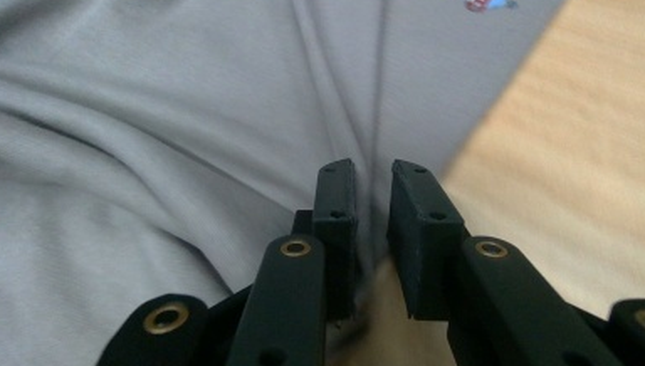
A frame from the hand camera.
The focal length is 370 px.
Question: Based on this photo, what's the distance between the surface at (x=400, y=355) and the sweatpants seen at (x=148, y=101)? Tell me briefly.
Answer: Going straight from the surface at (x=400, y=355) to the sweatpants seen at (x=148, y=101) covers 12.2 cm.

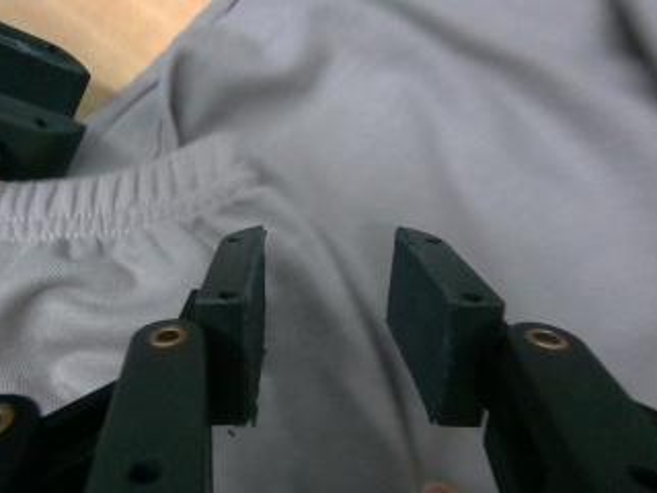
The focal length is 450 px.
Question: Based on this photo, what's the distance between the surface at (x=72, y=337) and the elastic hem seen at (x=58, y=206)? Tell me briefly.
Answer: Going straight from the surface at (x=72, y=337) to the elastic hem seen at (x=58, y=206) covers 4.6 cm.

